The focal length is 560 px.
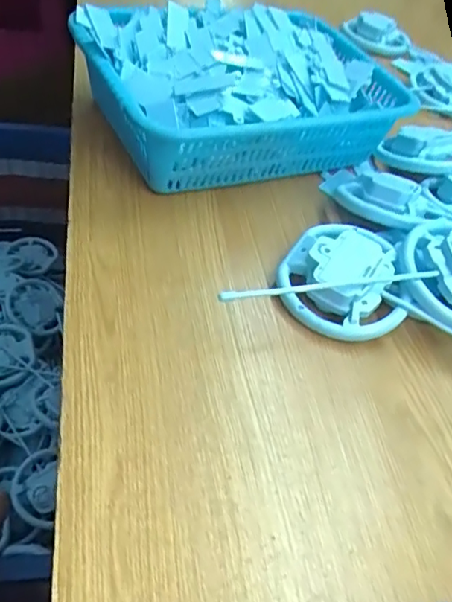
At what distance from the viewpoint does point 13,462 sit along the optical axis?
31.27 inches

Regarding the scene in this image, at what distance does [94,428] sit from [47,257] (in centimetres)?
92.0

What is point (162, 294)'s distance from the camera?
416mm

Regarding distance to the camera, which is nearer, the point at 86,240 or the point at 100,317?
the point at 100,317

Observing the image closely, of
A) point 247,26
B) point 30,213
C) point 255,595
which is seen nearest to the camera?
point 255,595

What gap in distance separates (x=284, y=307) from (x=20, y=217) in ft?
3.15

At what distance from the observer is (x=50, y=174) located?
1.25m

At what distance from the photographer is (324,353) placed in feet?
1.39

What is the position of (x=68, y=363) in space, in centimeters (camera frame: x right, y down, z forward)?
(-10.1, 4.0, 35.7)

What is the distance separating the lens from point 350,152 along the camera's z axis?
585 millimetres

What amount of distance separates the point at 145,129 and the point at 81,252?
0.12 metres

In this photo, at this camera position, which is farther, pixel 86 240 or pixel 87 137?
pixel 87 137

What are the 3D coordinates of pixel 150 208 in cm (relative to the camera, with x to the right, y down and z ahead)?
(-6.7, -8.1, 49.0)

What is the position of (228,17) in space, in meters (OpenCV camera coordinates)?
(0.003, -0.324, 0.636)

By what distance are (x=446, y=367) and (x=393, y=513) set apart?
143 mm

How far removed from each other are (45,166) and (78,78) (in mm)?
657

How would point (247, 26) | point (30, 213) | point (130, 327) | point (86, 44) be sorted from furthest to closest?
1. point (30, 213)
2. point (247, 26)
3. point (86, 44)
4. point (130, 327)

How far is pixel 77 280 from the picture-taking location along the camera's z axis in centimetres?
40.9

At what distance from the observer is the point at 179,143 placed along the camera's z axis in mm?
452

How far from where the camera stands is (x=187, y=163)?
480mm

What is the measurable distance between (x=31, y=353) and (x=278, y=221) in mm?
522

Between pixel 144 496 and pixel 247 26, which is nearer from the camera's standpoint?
pixel 144 496

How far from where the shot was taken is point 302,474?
1.123ft
